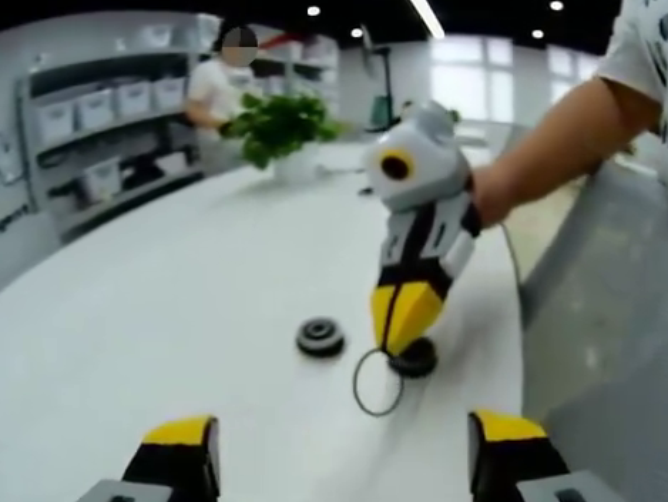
Which is further into the scene, the surface at (178, 72) or the surface at (577, 304)?
the surface at (178, 72)
Which is further into the scene, the surface at (267, 74) or the surface at (200, 230)?
the surface at (267, 74)
Which is further into the scene, the surface at (517, 315) or the surface at (332, 154)?
the surface at (332, 154)
What's the depth to the surface at (200, 432)?
about 3.2 inches
Not the pixel distance, the real one: how far is the surface at (577, 304) from the surface at (267, 74)?
about 150.3 inches
How far apart, point to point, are the surface at (332, 154) and the surface at (200, 432)?
about 57.4 inches
Could you tell me how far apart the surface at (517, 315) and the surface at (178, 72) really are?
about 123.3 inches
